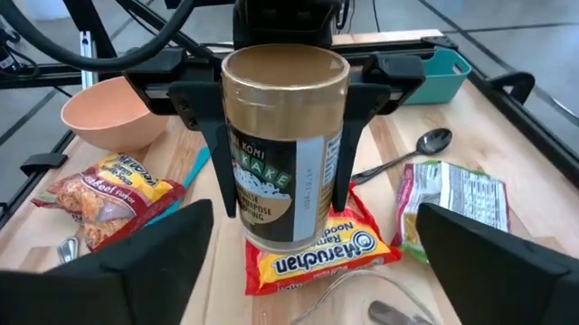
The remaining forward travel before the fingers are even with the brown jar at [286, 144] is 28 mm.
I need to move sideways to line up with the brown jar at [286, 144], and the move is 12 mm to the left.
